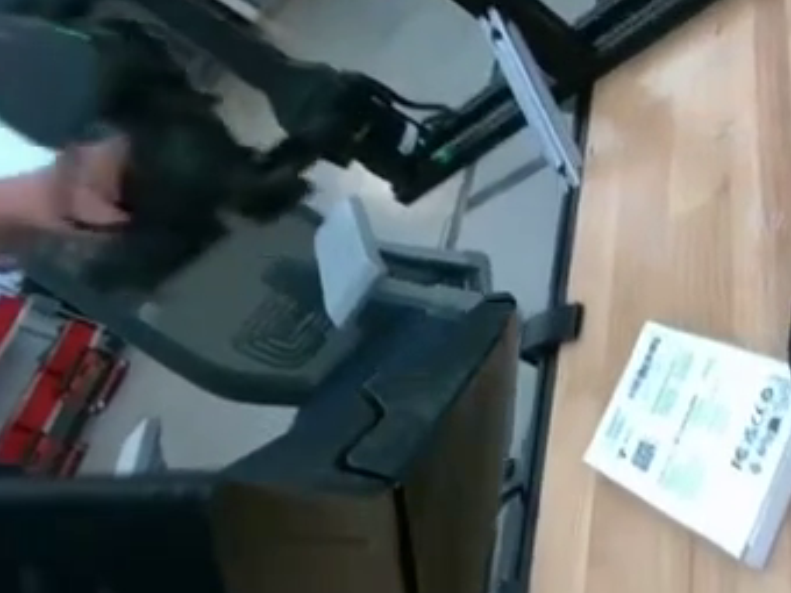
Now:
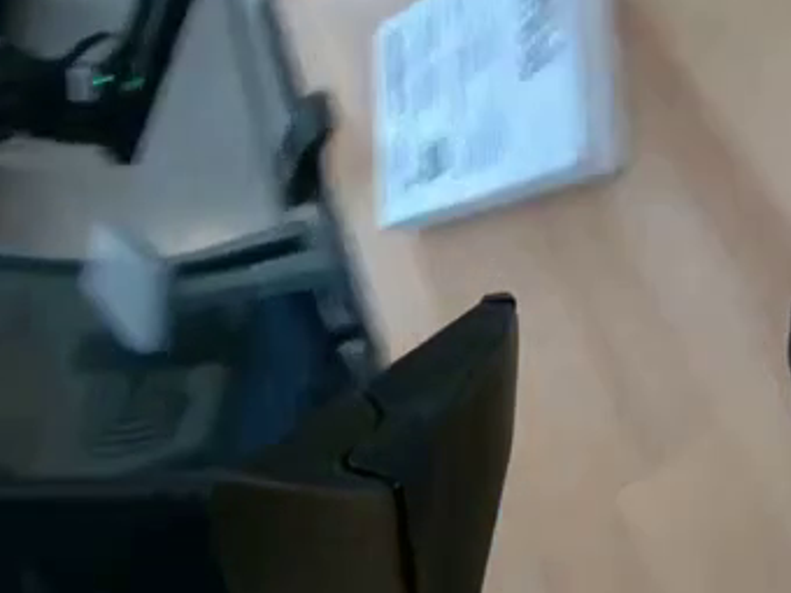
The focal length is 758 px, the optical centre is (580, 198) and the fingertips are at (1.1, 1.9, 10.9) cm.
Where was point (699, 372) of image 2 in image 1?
out of view
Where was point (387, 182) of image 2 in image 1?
[602, 437]
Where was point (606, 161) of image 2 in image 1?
[756, 562]
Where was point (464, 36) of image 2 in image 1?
[704, 392]
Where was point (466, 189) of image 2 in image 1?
[657, 498]
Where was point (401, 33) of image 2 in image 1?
[662, 343]
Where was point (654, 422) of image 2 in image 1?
out of view
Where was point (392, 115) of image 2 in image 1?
[625, 391]
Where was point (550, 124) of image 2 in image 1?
[733, 512]
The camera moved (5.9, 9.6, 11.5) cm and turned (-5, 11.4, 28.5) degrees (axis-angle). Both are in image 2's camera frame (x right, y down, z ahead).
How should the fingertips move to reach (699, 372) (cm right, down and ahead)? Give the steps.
Match in image 1: out of view, so can't triangulate
Depth ≈ 20.1 cm
Right of the camera = (x - centre x) * depth / focal length = (699 - 580) * 20.1 / 758 = 3.2 cm
Down from the camera = (y - centre y) * depth / focal length = (372 - 198) * 20.1 / 758 = 4.6 cm
Offset = (right, down, depth) - fingertips = (3.2, 4.6, 20.1) - (1.1, 1.9, 10.9) = (2.1, 2.7, 9.2) cm
If I closed now, would that point be between the fingertips? no
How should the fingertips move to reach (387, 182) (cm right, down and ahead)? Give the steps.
Match in image 1: (602, 437)
Lens distortion: small
Corrected for the turn = (602, 437) rotated by (5, -11.4, -28.5) degrees = (551, 366)
Disparity in y = 366 - 182 = 184 px
Pixels from centre = 366 - 198 = 168 px
Depth = (focal length * move down - pixels from centre * move ahead) / disparity = (758 * 9.6 - 168 * 11.5) / 184 = (7276.8 - 1932) / 184 = 5344.8 / 184 = 29.0 cm
Right of the camera = (x - centre x) * depth / focal length = (387 - 580) * 29.0 / 758 = -7.4 cm
Down from the camera = (y - centre y) * depth / focal length = (182 - 198) * 29.0 / 758 = -0.6 cm
Offset = (right, down, depth) - fingertips = (-7.4, -0.6, 29.0) - (1.1, 1.9, 10.9) = (-8.5, -2.5, 18.1) cm
If I closed now, would that point be between the fingertips? no
